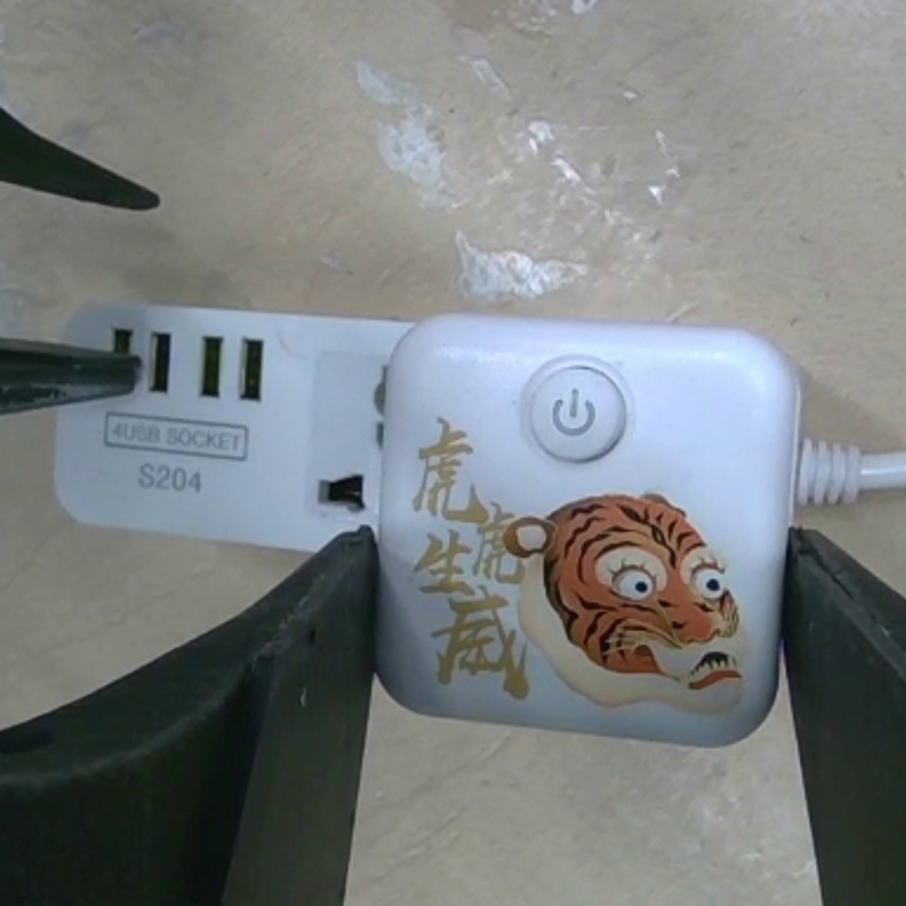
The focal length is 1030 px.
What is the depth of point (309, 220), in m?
0.24
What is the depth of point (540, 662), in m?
0.14
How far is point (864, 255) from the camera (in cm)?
21.6
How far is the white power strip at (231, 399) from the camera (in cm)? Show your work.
Real size ≈ 4.8 cm
Edge pixels: (219, 540), (239, 310)
Size in pixels = √((239 − 219)² + (540 − 310)²) = 231 px
Distance from the camera = focal length × real size / size in pixels = 1030 × 4.8 / 231 = 21.4 cm
